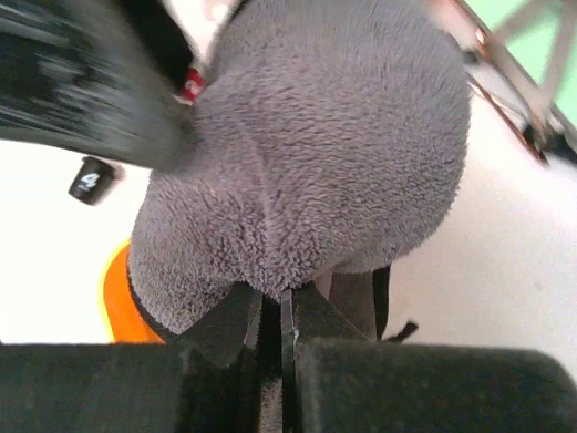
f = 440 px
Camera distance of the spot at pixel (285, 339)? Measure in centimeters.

8.0 cm or so.

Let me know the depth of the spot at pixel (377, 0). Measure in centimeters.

Maybe 13.1 cm.

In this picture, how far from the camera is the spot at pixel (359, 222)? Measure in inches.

Around 4.3 in.

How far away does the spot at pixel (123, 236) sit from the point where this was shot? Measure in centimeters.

That's 41.0 cm.

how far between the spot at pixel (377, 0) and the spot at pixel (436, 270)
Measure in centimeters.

I get 32.0 cm.

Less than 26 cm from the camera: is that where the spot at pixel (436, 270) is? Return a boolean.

false

